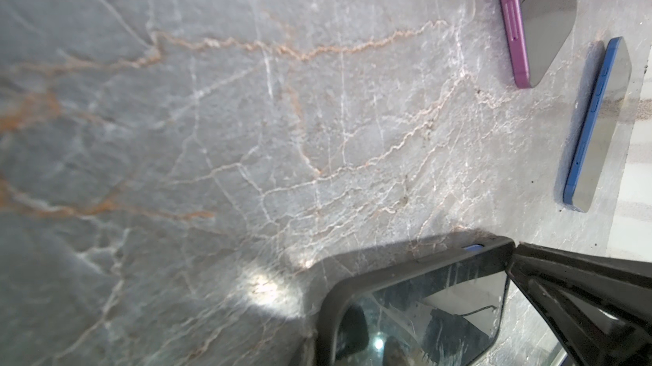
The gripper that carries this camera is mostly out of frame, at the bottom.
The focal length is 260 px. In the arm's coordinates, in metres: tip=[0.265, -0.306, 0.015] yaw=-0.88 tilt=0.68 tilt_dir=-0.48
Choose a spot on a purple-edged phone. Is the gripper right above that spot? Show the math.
Purple-edged phone: pixel (512, 22)
Spot straight below the gripper: (341, 348)
Offset right in the image ≈ 0.109 m
Offset up in the image ≈ 0.123 m
Image right, in the arm's axes = (cos(yaw), sin(yaw)) = (cos(-0.88), sin(-0.88)) = (0.637, -0.771)
Image up, in the arm's axes = (-sin(yaw), cos(yaw)) = (0.771, 0.637)
Move = offset right × image right + offset up × image up = 0.109 × (0.637, -0.771) + 0.123 × (0.771, 0.637) = (0.164, -0.006) m
Goal = tip + move = (0.265, -0.306) + (0.164, -0.006) = (0.429, -0.312) m
Length of the move = √(0.164² + (-0.006)²) = 0.164 m
Lined up (within 0.02 m)? 0.164 ≥ 0.02, so no
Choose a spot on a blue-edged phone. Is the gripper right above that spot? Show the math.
Blue-edged phone: pixel (596, 128)
Spot straight below the gripper: (341, 348)
Offset right in the image ≈ 0.283 m
Offset up in the image ≈ 0.075 m
Image right, in the arm's axes = (cos(yaw), sin(yaw)) = (cos(-0.88), sin(-0.88)) = (0.637, -0.771)
Image up, in the arm's axes = (-sin(yaw), cos(yaw)) = (0.771, 0.637)
Move = offset right × image right + offset up × image up = 0.283 × (0.637, -0.771) + 0.075 × (0.771, 0.637) = (0.238, -0.170) m
Goal = tip + move = (0.265, -0.306) + (0.238, -0.170) = (0.503, -0.476) m
Length of the move = √(0.238² + (-0.170)²) = 0.292 m
Lined up (within 0.02 m)? 0.292 ≥ 0.02, so no
